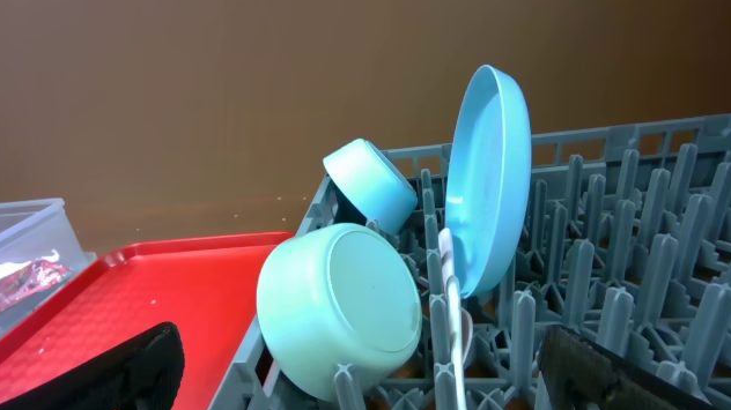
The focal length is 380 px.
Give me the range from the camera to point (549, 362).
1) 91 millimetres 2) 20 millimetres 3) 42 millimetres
1
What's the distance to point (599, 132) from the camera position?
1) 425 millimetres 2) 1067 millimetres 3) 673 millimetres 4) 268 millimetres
1
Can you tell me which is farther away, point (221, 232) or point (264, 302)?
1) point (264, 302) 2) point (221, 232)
2
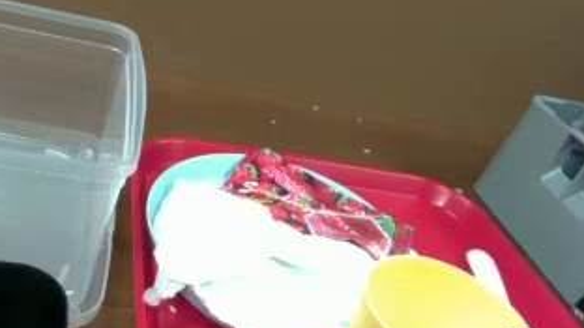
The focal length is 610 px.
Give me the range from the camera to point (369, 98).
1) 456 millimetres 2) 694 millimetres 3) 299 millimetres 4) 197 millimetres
2
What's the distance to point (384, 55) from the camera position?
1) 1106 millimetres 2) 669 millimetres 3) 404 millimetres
2
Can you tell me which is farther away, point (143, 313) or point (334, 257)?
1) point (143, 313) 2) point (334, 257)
2
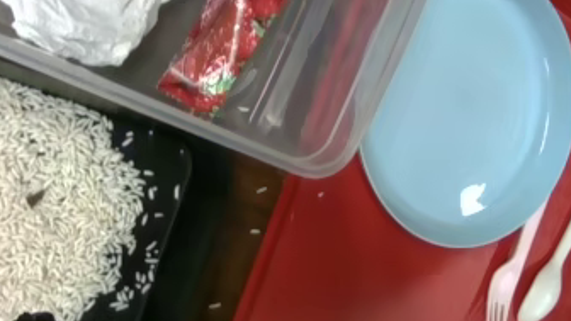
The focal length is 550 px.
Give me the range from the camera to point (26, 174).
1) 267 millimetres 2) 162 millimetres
1
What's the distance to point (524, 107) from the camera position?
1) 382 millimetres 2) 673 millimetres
1
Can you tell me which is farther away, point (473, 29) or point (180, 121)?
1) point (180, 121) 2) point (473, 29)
2
